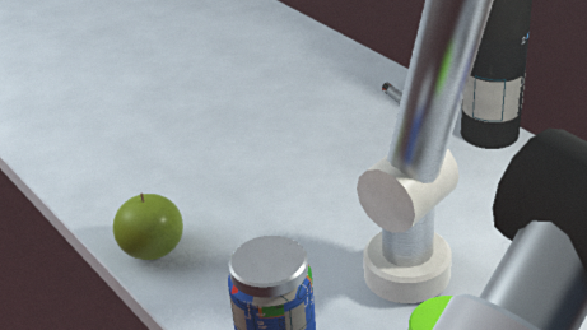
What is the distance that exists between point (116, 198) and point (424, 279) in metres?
0.395

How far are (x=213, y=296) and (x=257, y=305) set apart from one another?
200 mm

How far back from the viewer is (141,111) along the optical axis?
1197 millimetres

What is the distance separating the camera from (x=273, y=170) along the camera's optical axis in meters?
1.062

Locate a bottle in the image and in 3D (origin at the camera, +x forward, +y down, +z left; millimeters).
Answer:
(499, 64), at (1000, -119, -243)

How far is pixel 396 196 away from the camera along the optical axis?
0.783m

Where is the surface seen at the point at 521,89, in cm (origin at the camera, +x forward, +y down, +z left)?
(103.6, -9.3, -27.9)

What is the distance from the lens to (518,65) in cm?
100.8

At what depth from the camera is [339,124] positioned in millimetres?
1140

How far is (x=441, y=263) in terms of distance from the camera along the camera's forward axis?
84.6 cm

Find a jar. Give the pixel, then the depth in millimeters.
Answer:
(274, 319), 700 millimeters

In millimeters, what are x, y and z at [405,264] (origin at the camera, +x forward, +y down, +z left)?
(844, 98, -110)

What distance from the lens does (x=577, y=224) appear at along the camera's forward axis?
39.4 cm

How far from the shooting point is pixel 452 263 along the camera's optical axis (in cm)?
89.7
